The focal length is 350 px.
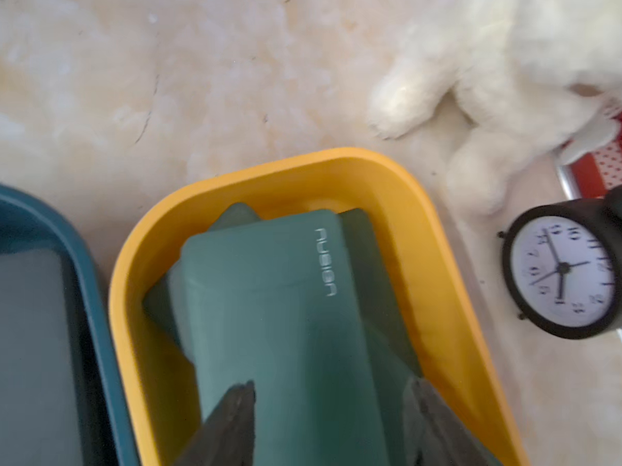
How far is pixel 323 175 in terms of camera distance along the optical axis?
19.7cm

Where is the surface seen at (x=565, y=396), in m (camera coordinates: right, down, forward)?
(0.202, 0.120, 0.273)

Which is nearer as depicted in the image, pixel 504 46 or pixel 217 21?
pixel 504 46

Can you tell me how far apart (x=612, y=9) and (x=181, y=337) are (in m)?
0.212

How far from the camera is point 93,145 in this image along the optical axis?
21.9 cm

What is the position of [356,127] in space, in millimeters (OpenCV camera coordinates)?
(36, -78, 268)

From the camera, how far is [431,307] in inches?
8.16

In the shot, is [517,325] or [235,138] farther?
[517,325]

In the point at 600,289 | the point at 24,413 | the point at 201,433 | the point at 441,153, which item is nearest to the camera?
the point at 201,433

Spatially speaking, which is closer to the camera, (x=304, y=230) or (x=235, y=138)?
(x=304, y=230)

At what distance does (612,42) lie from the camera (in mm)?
123

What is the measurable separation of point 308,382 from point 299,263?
4.5 centimetres

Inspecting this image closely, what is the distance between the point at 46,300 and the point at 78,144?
0.347 feet

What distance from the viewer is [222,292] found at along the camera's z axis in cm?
14.8

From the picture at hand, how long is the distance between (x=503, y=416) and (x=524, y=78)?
0.170 metres

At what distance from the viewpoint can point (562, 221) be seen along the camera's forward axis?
229 mm

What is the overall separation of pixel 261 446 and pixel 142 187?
158 millimetres

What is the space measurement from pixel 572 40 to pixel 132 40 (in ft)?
0.833

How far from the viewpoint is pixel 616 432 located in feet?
0.919

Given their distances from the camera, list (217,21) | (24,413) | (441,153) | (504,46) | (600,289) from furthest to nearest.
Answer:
(441,153)
(217,21)
(600,289)
(504,46)
(24,413)

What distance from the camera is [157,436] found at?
13.9cm

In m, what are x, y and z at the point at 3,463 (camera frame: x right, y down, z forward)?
(-0.114, 0.079, 0.139)

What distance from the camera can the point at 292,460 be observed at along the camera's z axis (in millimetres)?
139
